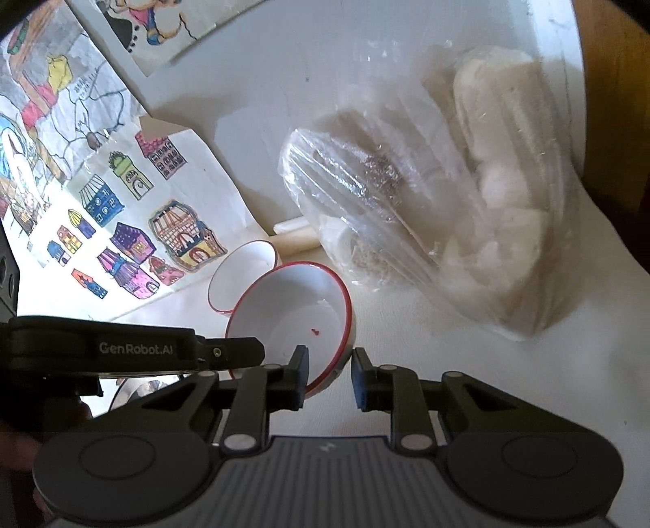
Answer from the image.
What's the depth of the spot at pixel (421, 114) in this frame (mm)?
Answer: I'd estimate 136 mm.
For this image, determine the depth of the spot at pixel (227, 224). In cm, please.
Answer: Depth: 32.9 cm.
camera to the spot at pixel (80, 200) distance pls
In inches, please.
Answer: 10.7 in.
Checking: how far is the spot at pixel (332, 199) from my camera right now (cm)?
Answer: Somewhere near 19.3 cm.
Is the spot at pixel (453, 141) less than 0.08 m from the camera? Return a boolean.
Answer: False
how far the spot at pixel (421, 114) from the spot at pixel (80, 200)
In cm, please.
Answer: I get 38.6 cm.
